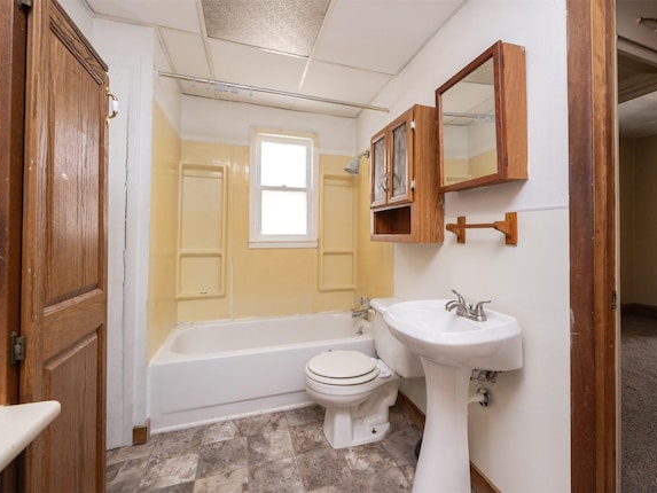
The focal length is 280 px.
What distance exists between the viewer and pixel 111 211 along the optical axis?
1.61 meters

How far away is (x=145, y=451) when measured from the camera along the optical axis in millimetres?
1597

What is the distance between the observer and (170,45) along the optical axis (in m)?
1.84

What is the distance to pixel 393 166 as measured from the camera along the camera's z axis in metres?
1.74

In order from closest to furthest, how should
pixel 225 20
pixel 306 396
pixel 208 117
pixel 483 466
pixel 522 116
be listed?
pixel 522 116 → pixel 483 466 → pixel 225 20 → pixel 306 396 → pixel 208 117

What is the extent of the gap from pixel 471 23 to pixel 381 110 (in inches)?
31.1

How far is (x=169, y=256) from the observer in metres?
2.18

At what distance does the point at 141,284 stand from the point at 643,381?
3.55m

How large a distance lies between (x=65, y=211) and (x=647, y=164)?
5705mm

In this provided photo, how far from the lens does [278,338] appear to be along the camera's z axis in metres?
2.62

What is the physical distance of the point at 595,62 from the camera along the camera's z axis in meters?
0.85

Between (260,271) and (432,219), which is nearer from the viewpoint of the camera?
(432,219)

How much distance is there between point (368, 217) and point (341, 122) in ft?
3.50

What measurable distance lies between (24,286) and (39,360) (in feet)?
0.60

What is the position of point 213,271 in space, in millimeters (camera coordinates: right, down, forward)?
(-1033, 222, 2554)

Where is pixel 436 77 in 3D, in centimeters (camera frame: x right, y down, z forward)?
(63, -98, 162)

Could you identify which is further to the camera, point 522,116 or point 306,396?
point 306,396

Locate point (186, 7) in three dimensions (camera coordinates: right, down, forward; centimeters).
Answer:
(-76, -128, 151)

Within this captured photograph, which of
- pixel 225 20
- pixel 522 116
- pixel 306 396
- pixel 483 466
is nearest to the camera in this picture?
pixel 522 116

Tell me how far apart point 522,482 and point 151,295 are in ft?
6.85

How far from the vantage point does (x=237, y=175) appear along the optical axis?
259 cm

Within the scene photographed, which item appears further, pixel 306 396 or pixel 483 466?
pixel 306 396

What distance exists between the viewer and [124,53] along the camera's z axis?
5.42 ft
